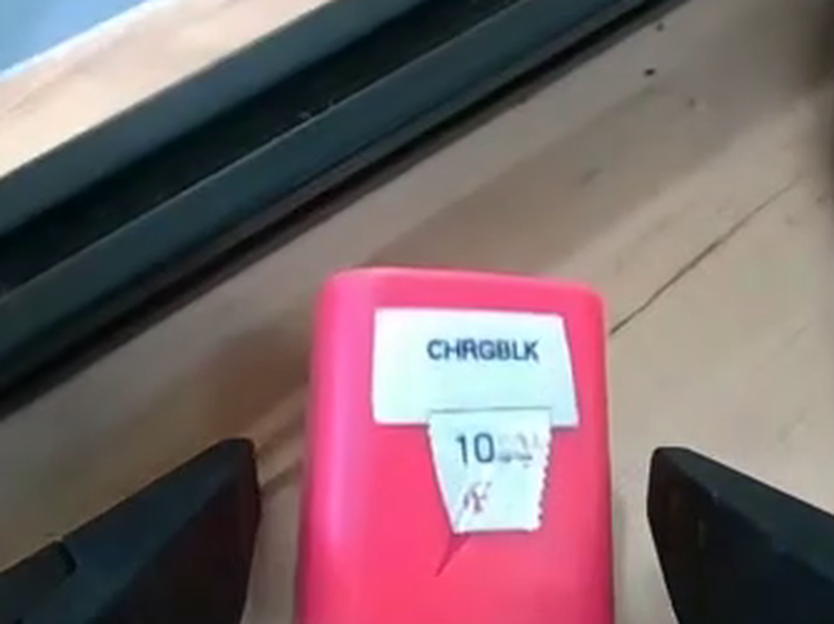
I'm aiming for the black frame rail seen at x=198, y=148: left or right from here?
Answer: left
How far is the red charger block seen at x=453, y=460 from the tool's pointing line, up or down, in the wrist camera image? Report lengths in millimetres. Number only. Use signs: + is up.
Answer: +17
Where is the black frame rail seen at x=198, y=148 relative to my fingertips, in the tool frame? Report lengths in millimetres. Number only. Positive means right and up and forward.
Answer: (-32, +45, +6)
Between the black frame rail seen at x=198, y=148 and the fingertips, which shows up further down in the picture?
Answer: the fingertips
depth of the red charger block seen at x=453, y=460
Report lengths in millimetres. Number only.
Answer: 83
